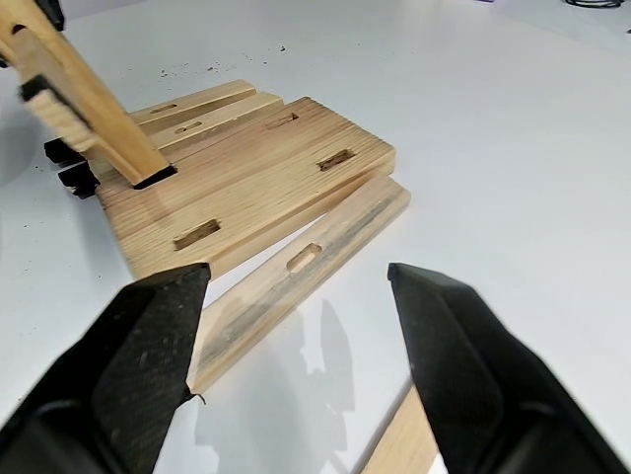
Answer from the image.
depth at the point at (328, 268): 7.9 in
depth at the point at (225, 244): 7.7 in
depth at the point at (613, 248): 8.1 in
